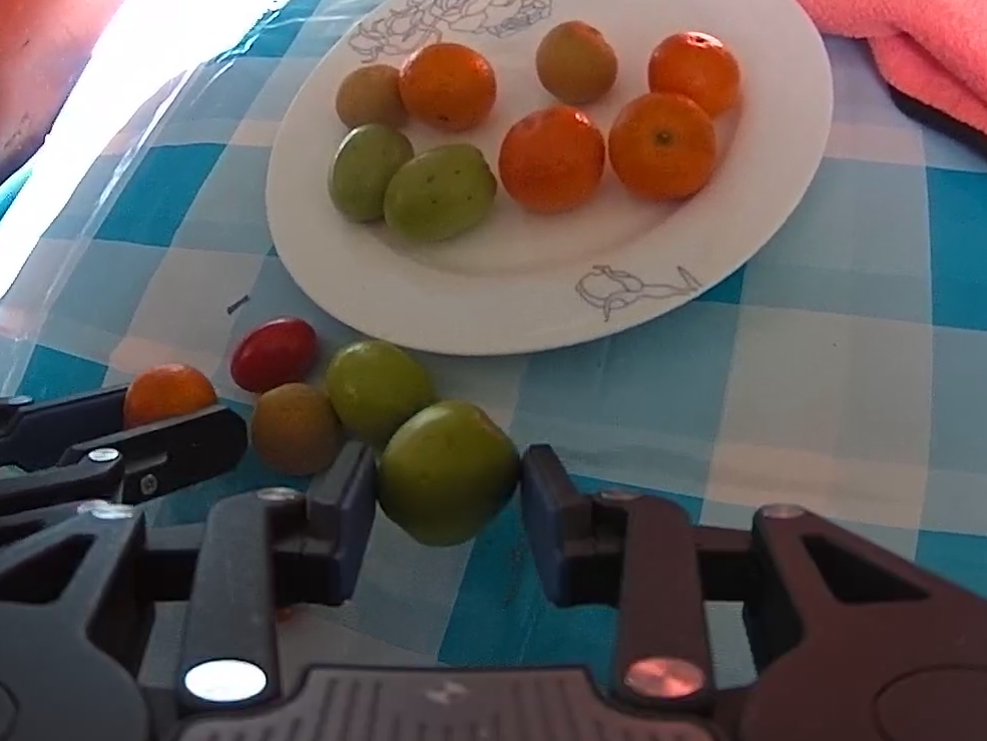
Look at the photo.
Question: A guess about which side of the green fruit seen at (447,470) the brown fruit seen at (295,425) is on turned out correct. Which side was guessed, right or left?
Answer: left

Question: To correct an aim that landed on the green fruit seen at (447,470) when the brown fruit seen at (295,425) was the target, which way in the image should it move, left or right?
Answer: left

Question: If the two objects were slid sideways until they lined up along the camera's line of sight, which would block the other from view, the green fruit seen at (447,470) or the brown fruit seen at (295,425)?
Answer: the green fruit

